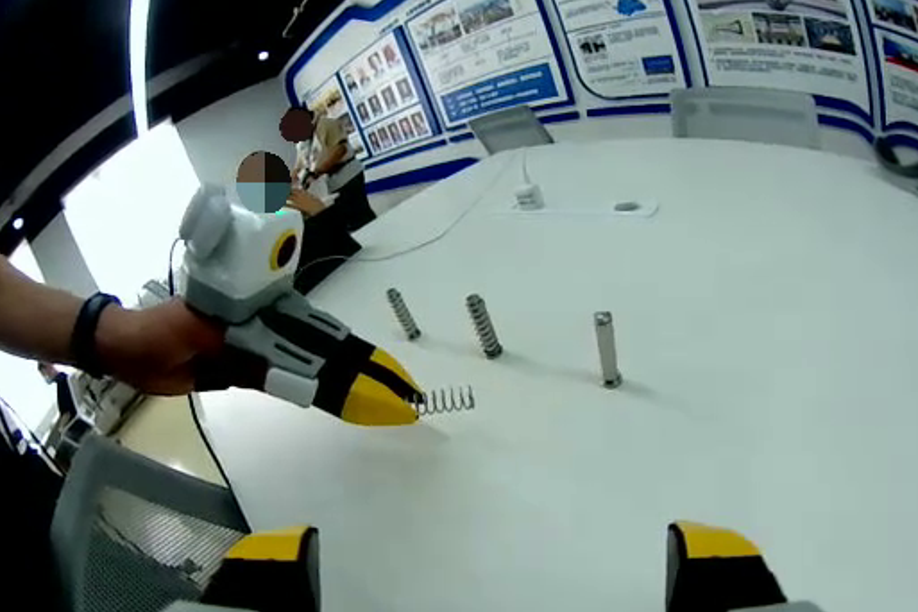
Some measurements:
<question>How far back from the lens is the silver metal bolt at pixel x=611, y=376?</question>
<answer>256 mm</answer>
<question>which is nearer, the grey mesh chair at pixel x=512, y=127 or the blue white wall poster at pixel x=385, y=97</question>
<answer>the grey mesh chair</answer>
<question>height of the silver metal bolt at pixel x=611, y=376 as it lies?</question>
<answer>57 mm</answer>
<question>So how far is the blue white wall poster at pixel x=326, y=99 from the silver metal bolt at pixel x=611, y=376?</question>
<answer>4355 mm</answer>
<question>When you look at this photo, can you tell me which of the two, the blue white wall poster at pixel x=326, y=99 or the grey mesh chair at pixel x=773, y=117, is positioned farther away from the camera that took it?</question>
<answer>the blue white wall poster</answer>
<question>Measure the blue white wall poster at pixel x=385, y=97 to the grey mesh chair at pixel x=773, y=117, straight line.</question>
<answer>3140 mm</answer>
